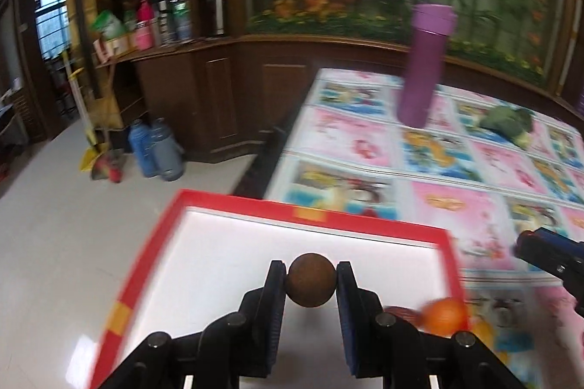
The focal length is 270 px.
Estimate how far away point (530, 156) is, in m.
0.404
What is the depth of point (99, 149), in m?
1.572
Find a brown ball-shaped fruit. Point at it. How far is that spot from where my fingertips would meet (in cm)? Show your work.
Where the fingertips would meet: pixel (310, 270), depth: about 13.1 cm
Brown ball-shaped fruit: pixel (312, 285), depth: about 11.3 cm
Ahead = object depth - fingertip depth = 11.3 - 13.1 = -1.8 cm
Right of the fingertips: about 0.1 cm
Down from the fingertips: about 0.3 cm
Distance = sqrt(ahead^2 + right^2 + down^2) = sqrt((-1.8)^2 + 0.1^2 + 0.3^2) = 1.8 cm
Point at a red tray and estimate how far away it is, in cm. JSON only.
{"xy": [374, 221], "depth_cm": 23.5}
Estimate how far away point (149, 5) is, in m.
1.089
